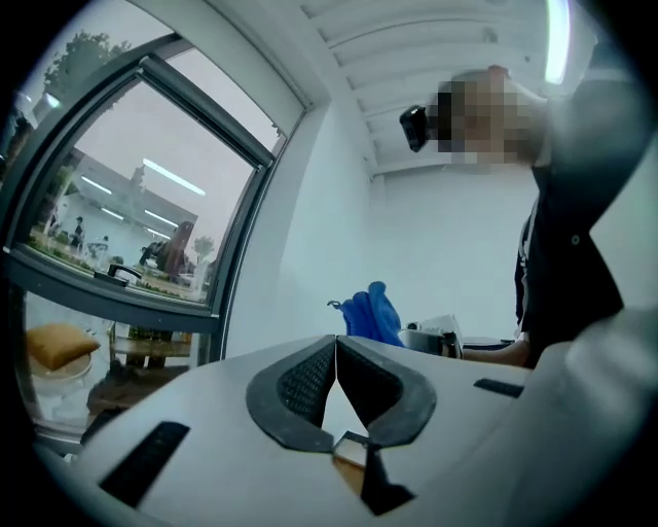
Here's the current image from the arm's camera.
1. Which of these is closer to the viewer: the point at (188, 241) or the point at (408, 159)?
The point at (188, 241)
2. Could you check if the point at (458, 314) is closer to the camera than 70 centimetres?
No
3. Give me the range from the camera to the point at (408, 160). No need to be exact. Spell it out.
One hundred forty-four centimetres
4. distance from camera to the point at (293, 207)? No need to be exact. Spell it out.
Fifty-three centimetres
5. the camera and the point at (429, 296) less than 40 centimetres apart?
No
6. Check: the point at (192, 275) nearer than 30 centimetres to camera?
No
